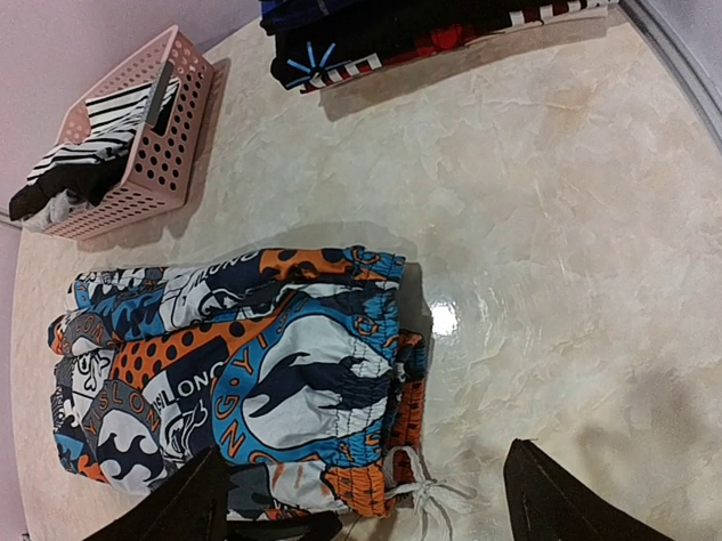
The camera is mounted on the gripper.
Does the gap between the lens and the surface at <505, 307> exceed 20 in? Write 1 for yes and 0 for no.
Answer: 0
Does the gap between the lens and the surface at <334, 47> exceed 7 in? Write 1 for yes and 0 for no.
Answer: 1
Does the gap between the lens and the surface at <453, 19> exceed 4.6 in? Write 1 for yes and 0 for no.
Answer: 1
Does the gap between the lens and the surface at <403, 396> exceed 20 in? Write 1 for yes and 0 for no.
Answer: 0
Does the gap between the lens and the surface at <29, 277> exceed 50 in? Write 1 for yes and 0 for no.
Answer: 0
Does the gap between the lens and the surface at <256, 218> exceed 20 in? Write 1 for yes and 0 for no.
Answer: 0
